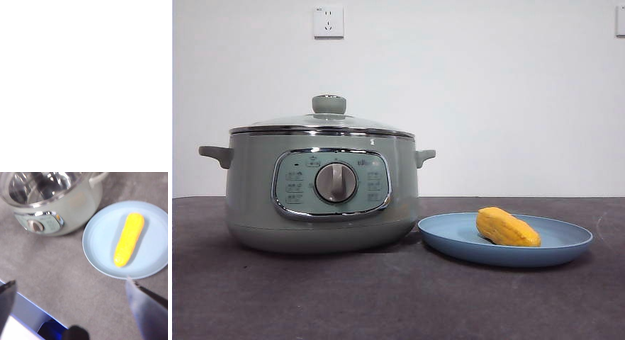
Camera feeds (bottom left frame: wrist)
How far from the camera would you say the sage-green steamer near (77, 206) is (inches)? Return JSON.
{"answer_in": 14.2}
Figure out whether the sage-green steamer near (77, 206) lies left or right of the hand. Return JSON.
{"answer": "right"}
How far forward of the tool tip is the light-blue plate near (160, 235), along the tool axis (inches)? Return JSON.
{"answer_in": 9.3}
